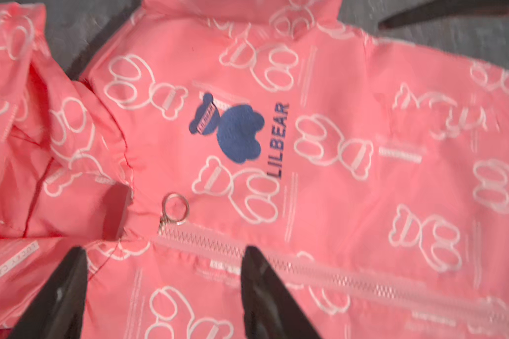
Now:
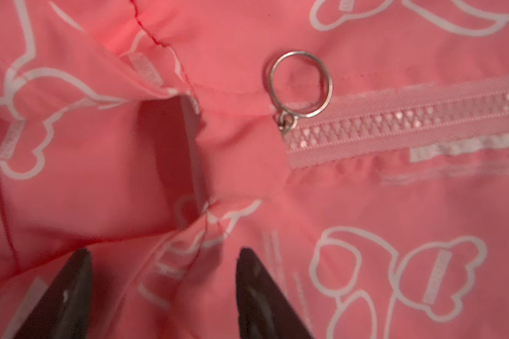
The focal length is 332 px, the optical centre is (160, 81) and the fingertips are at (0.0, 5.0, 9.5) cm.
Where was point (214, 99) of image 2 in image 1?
[139, 196]
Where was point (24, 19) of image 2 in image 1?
[91, 136]
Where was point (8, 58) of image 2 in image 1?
[79, 146]
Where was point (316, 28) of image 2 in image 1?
[192, 190]
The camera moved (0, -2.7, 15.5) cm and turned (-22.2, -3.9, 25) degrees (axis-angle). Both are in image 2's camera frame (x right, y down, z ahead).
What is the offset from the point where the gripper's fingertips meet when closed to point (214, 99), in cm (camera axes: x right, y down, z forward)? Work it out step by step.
In image 1: (139, 196)
Lens distortion: small, but non-square pixels can throw off triangulation
Estimated depth: about 10.4 cm
Right of the camera = (x - centre x) * depth / focal length = (214 - 160) * 10.4 / 332 = 1.7 cm
Down from the camera = (y - centre y) * depth / focal length = (99 - 81) * 10.4 / 332 = 0.6 cm
Offset = (right, down, depth) - fingertips = (1.7, 0.6, 10.4) - (0.0, 5.0, 9.5) = (1.7, -4.4, 0.9) cm
Between the fingers? no
